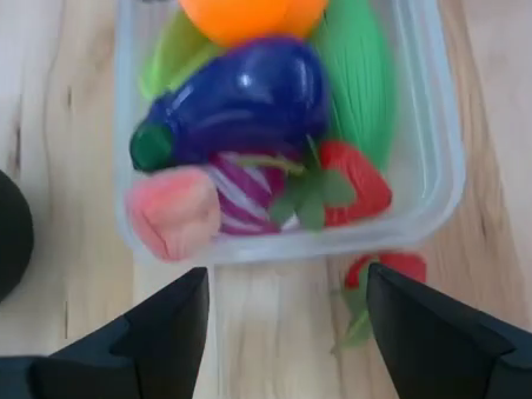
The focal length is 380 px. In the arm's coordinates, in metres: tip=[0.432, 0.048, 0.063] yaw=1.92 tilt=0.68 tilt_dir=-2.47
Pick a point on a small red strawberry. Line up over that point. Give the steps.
Small red strawberry: pixel (341, 158)
Where the gripper would land: (310, 299)
Error right in the image ≈ 0.018 m
Error up in the image ≈ 0.038 m
Image right, in the arm's axes = (cos(yaw), sin(yaw)) = (cos(1.92), sin(1.92)) = (-0.342, 0.940)
Image up, in the arm's axes = (-sin(yaw), cos(yaw)) = (-0.940, -0.342)
Move = error right × image right + error up × image up = 0.018 × (-0.342, 0.940) + 0.038 × (-0.940, -0.342) = (-0.042, 0.004) m
Goal = tip + move = (0.432, 0.048) + (-0.042, 0.004) = (0.390, 0.052) m
Length of the move = √((-0.042)² + 0.004²) = 0.042 m
Lined up before the move (within 0.02 m)? 0.042 ≥ 0.02, so no
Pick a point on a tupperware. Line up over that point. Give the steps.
Tupperware: pixel (425, 174)
Where the gripper would land: (310, 299)
Error right in the image ≈ 0.044 m
Error up in the image ≈ 0.035 m
Image right, in the arm's axes = (cos(yaw), sin(yaw)) = (cos(1.92), sin(1.92)) = (-0.342, 0.940)
Image up, in the arm's axes = (-sin(yaw), cos(yaw)) = (-0.940, -0.342)
Move = error right × image right + error up × image up = 0.044 × (-0.342, 0.940) + 0.035 × (-0.940, -0.342) = (-0.048, 0.029) m
Goal = tip + move = (0.432, 0.048) + (-0.048, 0.029) = (0.384, 0.077) m
Length of the move = √((-0.048)² + 0.029²) = 0.056 m
Lined up before the move (within 0.02 m)? 0.056 ≥ 0.02, so no
